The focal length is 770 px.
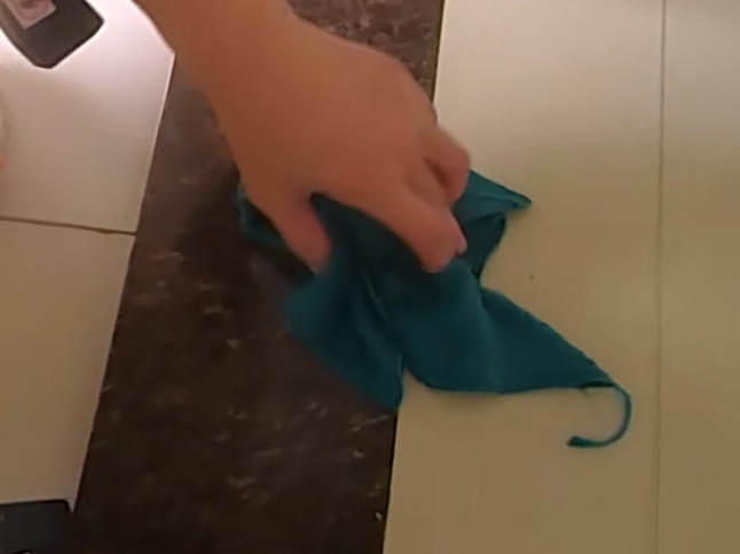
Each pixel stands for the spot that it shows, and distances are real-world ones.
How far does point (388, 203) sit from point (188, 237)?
140mm

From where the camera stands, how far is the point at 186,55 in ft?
1.091

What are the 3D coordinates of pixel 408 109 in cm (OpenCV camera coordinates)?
(1.7, -7.6, 34.7)

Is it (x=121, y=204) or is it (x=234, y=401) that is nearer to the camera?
(x=234, y=401)

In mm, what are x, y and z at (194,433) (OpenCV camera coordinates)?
(-94, 83, 410)

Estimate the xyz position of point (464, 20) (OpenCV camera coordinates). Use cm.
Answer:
(5.9, -16.1, 48.2)

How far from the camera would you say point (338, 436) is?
40.5 centimetres

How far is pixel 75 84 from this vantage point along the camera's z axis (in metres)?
0.483

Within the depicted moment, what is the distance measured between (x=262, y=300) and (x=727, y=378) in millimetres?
251

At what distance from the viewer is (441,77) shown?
0.469 m

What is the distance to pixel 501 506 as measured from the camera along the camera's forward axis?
390 mm

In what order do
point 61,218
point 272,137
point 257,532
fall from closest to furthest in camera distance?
point 272,137
point 257,532
point 61,218

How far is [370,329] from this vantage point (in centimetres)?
40.9

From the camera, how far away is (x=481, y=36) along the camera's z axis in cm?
47.7

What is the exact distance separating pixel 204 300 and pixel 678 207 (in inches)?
10.94

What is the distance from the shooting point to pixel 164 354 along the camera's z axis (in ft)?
1.382

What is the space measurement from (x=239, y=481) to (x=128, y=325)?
10.6 centimetres

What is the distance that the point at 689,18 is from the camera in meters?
0.472

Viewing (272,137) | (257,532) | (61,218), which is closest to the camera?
(272,137)

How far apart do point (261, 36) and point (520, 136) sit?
0.609 feet

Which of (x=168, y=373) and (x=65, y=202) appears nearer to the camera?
(x=168, y=373)

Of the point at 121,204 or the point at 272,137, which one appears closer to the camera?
the point at 272,137

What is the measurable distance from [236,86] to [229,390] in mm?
165
